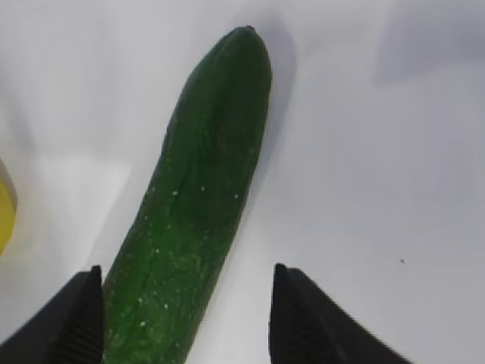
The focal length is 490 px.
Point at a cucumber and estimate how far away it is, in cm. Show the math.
Location: (163, 274)
Edges: (131, 229), (222, 265)
Apparent size = sqrt((222 - 131)^2 + (265 - 229)^2) = 98 px
Physical size ≈ 3.6 cm
Depth = focal length * physical size / apparent size = 490 * 3.6 / 98 = 18.0 cm
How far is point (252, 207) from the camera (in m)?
0.202
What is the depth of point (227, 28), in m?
0.209
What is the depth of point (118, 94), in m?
0.217
